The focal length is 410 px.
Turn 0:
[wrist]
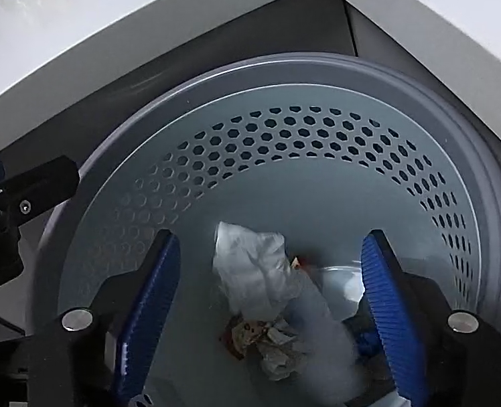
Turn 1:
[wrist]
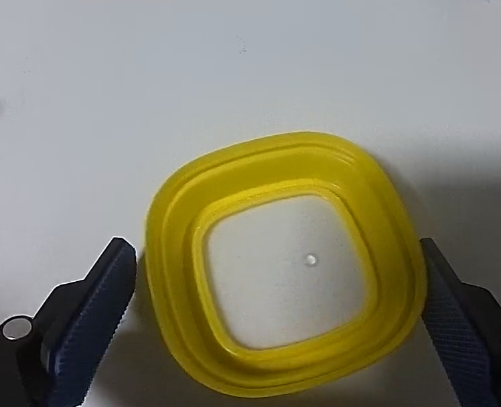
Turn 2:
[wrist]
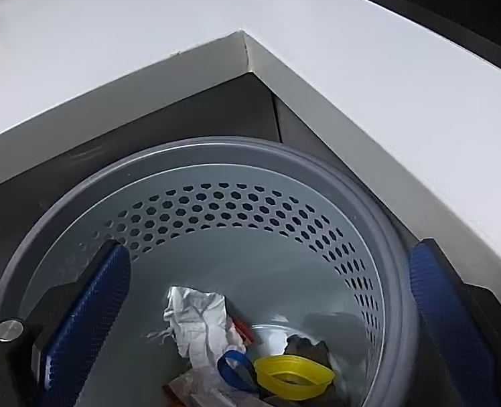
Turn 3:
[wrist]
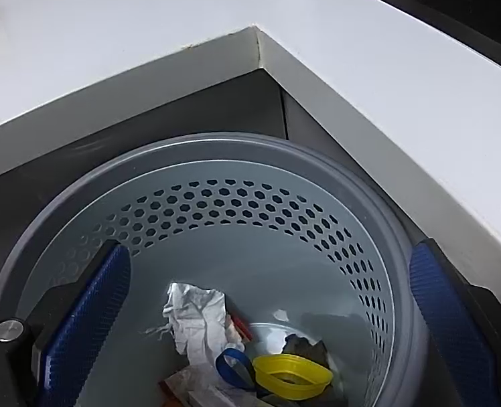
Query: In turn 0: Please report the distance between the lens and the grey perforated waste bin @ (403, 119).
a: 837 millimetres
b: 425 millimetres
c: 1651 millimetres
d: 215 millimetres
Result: d
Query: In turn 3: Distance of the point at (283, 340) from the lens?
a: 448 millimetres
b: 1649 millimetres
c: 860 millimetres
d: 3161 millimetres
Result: a
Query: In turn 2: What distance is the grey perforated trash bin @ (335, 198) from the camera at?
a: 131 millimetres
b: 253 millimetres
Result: b
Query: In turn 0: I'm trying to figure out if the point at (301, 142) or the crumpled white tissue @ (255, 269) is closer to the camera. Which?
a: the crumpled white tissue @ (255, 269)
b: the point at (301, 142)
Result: b
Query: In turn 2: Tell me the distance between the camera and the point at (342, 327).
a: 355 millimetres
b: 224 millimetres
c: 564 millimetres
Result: a
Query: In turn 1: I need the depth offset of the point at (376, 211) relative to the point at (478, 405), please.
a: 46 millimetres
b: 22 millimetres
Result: a
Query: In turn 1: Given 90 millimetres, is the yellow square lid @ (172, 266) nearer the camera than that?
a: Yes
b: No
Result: b
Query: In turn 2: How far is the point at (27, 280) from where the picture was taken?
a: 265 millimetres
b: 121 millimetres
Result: a
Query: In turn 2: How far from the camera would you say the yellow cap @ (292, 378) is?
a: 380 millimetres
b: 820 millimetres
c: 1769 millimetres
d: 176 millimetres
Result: a
